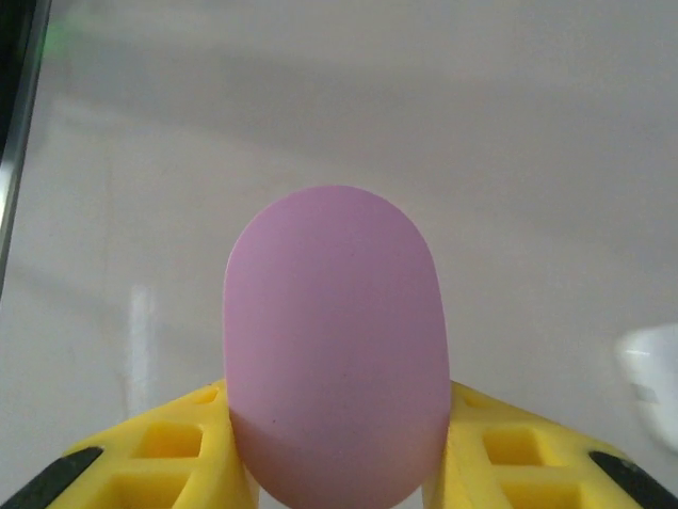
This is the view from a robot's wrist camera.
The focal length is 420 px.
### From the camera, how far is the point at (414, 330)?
roughly 7.3 centimetres

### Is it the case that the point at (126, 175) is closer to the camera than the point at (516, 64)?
yes

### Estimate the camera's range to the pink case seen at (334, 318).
roughly 7.2 centimetres

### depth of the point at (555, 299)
roughly 23.0 centimetres

